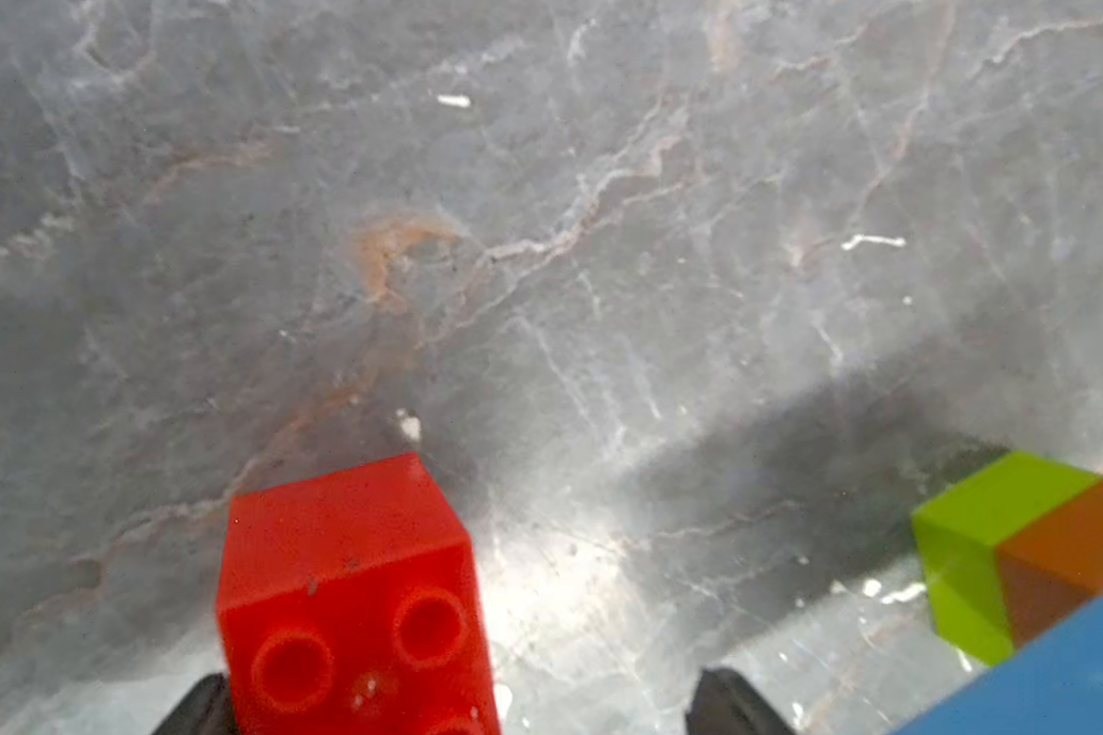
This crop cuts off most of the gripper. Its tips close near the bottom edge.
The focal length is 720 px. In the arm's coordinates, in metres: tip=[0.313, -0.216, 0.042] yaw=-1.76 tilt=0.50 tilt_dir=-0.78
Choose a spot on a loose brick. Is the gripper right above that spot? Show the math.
Loose brick: at (361, 645)
Spot straight below the gripper: (465, 733)
Offset right in the picture: about -0.014 m
Offset up in the picture: about 0.015 m
Picture right, in the arm's axes = (cos(yaw), sin(yaw)) = (cos(-1.76), sin(-1.76)) = (-0.188, -0.982)
Picture up, in the arm's axes = (-sin(yaw), cos(yaw)) = (0.982, -0.188)
Move = offset right * picture right + offset up * picture up = -0.014 * (-0.188, -0.982) + 0.015 * (0.982, -0.188) = (0.017, 0.011) m
Target = tip + move = (0.313, -0.216) + (0.017, 0.011) = (0.330, -0.205) m
Distance to move = sqrt(0.017^2 + 0.011^2) = 0.02025 m
Lined up (within 0.02 m)? 0.02025 >= 0.02, so no
